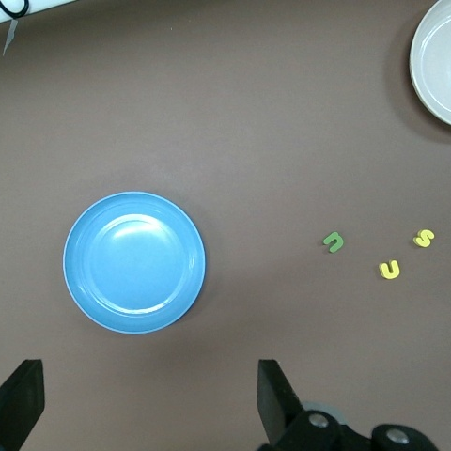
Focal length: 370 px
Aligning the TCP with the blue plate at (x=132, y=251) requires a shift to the left.
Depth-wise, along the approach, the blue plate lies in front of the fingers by 358 mm.
